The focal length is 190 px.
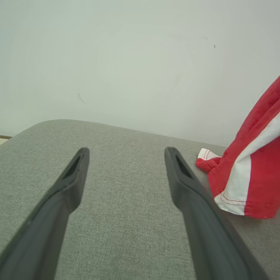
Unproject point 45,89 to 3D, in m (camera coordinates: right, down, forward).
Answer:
(-0.324, -0.172, 0.616)

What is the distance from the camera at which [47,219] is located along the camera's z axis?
65 mm

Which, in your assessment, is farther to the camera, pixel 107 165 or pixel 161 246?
pixel 107 165

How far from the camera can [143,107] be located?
2.040ft

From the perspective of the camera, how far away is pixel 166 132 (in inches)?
25.60

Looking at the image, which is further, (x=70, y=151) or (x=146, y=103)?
(x=146, y=103)

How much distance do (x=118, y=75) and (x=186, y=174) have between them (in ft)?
1.809

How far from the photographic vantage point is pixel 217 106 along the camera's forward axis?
1.998 feet

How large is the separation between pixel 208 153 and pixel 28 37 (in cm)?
62.2

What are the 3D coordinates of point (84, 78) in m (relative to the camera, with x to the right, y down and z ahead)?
(-0.181, -0.199, 0.595)

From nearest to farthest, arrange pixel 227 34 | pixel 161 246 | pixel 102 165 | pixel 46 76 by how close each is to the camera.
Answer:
pixel 161 246, pixel 102 165, pixel 227 34, pixel 46 76

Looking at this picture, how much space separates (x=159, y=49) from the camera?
1.811 feet

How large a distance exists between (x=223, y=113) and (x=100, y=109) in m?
0.398

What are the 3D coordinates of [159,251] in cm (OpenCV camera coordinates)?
(2.1, 12.0, 20.8)

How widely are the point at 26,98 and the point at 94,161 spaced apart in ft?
1.592

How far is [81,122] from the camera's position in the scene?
0.489 meters

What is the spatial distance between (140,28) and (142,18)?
0.024 m

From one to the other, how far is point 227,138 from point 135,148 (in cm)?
39.8

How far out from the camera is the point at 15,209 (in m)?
0.222

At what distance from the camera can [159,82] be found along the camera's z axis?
23.15 inches

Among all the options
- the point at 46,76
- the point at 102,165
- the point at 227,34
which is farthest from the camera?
the point at 46,76

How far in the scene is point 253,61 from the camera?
0.552 metres

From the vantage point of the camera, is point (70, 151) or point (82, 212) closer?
point (82, 212)
